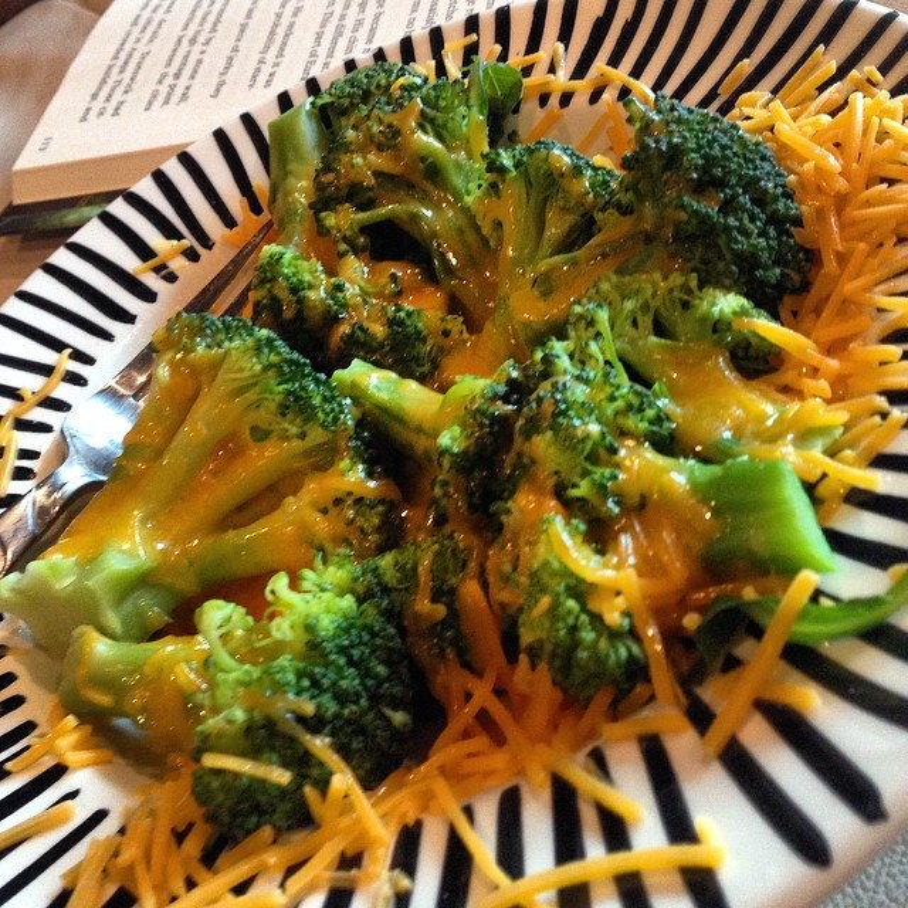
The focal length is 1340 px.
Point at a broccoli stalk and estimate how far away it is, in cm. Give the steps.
Location: (270, 687)
Opposite edges: (68, 707), (409, 656)
Span in pixels = sqrt((409 - 68)^2 + (707 - 656)^2) = 345 px
Real span ≈ 6.2 cm
Distance = focal length * real span / span in pixels = 1340 * 6.2 / 345 = 24.1 cm
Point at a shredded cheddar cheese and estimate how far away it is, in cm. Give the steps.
Location: (759, 663)
Opposite edges: (710, 752), (812, 572)
Span in pixels = sqrt((812 - 710)^2 + (752 - 572)^2) = 207 px
Real span ≈ 3.1 cm
Distance = focal length * real span / span in pixels = 1340 * 3.1 / 207 = 20.1 cm
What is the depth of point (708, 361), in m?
0.246
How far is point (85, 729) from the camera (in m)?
0.267
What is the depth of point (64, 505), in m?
0.310
